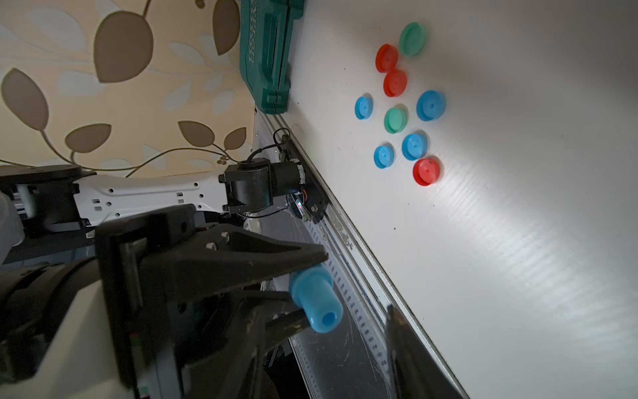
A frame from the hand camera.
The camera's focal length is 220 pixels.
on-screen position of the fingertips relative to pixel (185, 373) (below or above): Above.
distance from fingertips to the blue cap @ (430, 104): 19.9cm.
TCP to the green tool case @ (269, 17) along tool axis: 38.8cm.
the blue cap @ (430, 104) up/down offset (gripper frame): Up 6.5cm.
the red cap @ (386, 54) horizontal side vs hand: Right.
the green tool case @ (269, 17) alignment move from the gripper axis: Left 9.5cm, up 16.9cm.
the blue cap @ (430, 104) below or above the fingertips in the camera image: Above.
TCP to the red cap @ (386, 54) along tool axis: 21.3cm.
